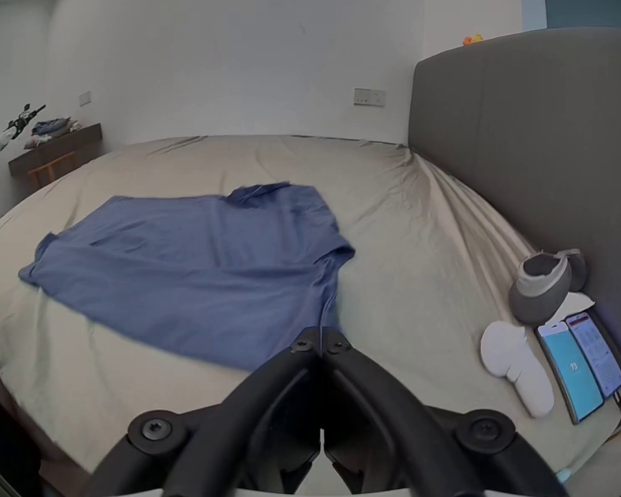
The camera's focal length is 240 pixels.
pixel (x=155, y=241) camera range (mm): 392
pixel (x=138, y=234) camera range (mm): 409
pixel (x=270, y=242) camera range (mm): 399
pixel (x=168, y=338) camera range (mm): 240
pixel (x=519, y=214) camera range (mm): 404
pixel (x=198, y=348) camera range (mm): 236
